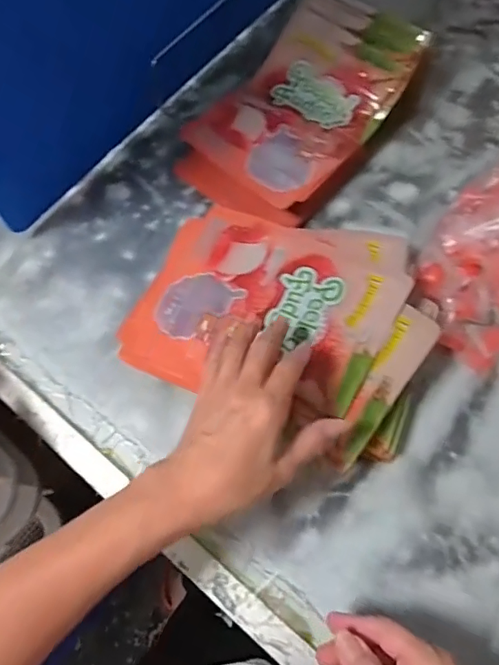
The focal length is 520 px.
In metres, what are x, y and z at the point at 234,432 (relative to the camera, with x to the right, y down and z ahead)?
(-0.010, 0.066, 0.346)

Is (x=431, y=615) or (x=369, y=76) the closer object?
(x=431, y=615)

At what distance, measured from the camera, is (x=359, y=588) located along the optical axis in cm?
42.6

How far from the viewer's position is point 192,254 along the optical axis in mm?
523

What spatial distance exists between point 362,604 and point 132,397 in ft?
0.854

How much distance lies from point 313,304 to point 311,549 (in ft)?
0.682

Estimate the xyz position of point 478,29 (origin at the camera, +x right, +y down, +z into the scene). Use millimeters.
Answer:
(299, -397, 686)

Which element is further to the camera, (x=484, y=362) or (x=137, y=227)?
(x=137, y=227)

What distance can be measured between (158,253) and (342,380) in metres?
0.243

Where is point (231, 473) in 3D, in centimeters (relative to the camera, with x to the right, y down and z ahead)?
(-1.2, 9.1, 33.9)

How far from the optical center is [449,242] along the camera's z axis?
504 millimetres

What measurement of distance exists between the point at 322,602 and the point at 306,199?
1.211 feet

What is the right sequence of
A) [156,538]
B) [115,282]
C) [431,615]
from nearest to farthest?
[156,538] → [431,615] → [115,282]

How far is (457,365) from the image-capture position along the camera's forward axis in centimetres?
49.0

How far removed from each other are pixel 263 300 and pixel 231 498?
0.198 metres

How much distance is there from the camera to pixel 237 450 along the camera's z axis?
342 mm

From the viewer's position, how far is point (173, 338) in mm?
482

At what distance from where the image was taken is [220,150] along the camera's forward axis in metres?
0.563

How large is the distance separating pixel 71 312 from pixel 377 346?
30.4 centimetres

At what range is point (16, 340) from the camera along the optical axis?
20.52 inches

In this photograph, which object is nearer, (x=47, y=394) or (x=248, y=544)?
(x=248, y=544)

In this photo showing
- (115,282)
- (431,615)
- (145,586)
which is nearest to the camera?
(431,615)

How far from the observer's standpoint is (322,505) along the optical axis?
448mm
